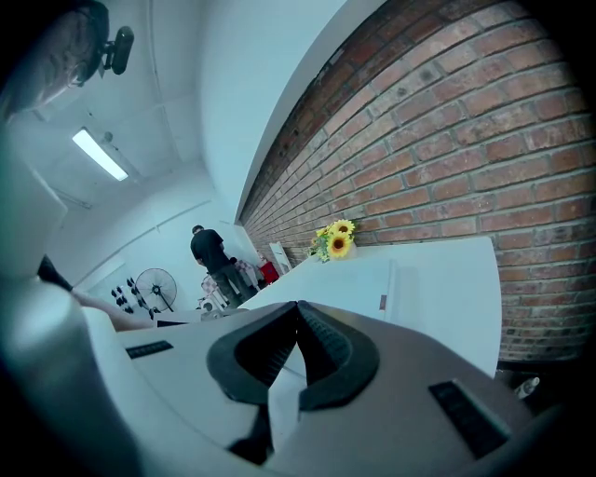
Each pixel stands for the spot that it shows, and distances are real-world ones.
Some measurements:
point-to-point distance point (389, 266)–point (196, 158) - 3.75 m.
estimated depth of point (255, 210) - 1.63 m.
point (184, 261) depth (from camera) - 2.32 m.
